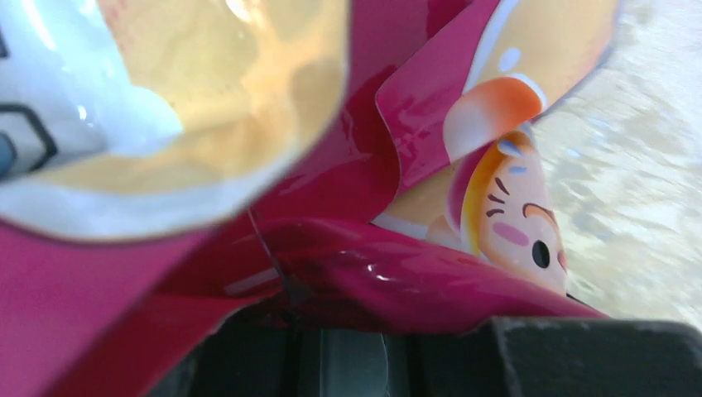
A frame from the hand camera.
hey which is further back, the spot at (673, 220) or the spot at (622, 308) The spot at (622, 308)
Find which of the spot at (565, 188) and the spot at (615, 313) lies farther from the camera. The spot at (615, 313)
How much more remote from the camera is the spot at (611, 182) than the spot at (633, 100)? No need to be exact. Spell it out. Four centimetres
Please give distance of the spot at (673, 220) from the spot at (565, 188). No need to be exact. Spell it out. Seven centimetres
